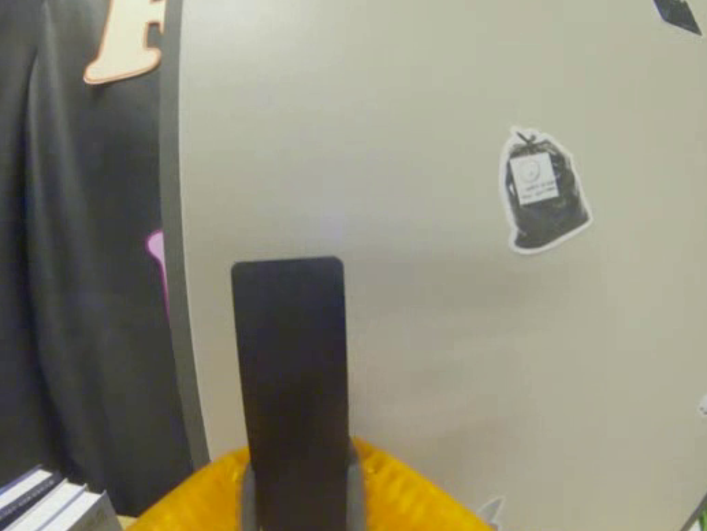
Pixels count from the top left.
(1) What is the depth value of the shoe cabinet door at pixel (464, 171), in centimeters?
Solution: About 16.6 cm.
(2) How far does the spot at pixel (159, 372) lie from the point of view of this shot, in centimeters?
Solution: About 73.7 cm.
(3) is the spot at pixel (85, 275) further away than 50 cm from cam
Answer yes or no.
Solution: Yes.
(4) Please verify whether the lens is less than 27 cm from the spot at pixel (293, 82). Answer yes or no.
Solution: Yes.
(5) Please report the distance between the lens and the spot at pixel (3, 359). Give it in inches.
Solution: About 25.1 in.
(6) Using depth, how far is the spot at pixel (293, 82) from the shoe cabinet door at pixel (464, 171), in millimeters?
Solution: About 76 mm.
